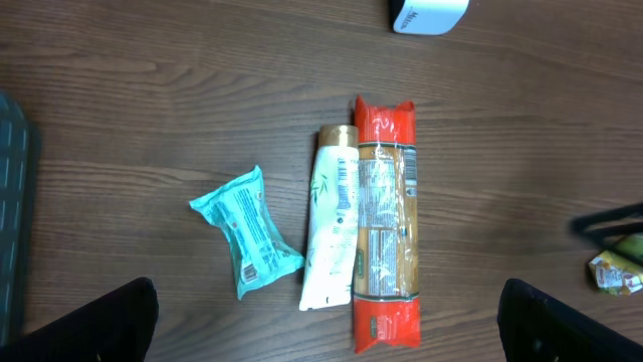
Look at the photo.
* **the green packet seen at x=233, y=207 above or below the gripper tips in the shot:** above
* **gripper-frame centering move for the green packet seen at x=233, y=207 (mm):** left 95; down 107
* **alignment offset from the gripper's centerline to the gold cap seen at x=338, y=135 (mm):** right 18; down 45
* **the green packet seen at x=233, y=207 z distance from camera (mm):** 351
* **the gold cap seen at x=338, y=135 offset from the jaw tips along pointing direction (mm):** 289
